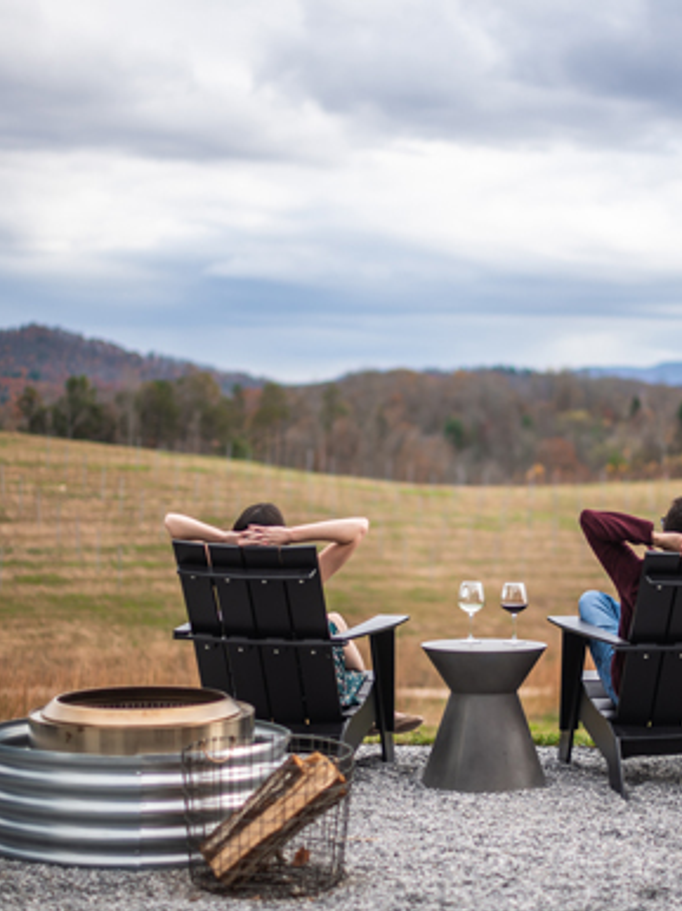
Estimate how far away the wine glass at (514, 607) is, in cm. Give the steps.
Endpoints: (514, 581), (512, 640)
Actual size ≈ 25.6 cm
Size in pixels = √((514 - 512)² + (640 - 581)²) = 59 px
Focal length ≈ 1130 px
Depth = focal length · actual size / size in pixels = 1130 · 25.6 / 59 = 490.3 cm
